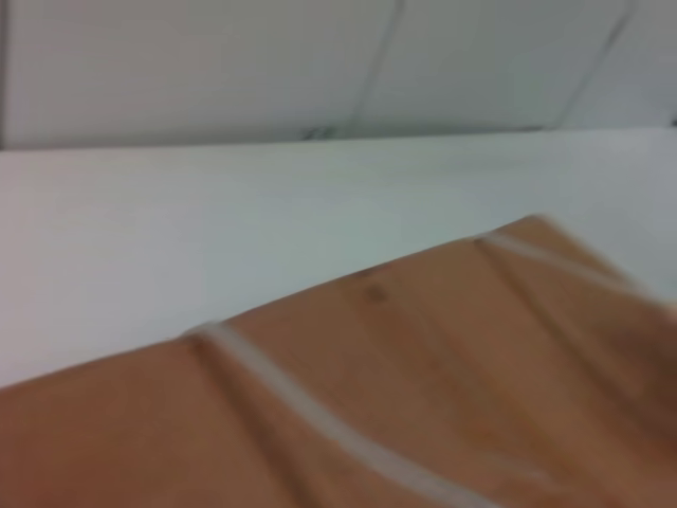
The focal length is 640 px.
Q1. Along the viewing direction, how far away is the spot at pixel <591, 427>, in centimeters?
A1. ~48.7 cm

Q2. Work out how far the spot at pixel <674, 57> is from the spot at pixel <591, 427>. Answer in centimeters.
A2. ~78.3 cm

Q3. What's the additional depth of the spot at pixel <492, 85> compared with the spot at pixel <513, 375>, in centimeters?
A3. ~34.1 cm

Q4. What is the depth value of the spot at pixel <674, 57>, in centimeters?
A4. ~103.0 cm

Q5. Is the spot at pixel <196, 292> in excess of 110 cm from the lens? Return a boolean.
A5. false

Q6. what's the real distance the spot at pixel <513, 375> to the spot at pixel <492, 85>
Answer in centimeters.
A6. ~47.1 cm

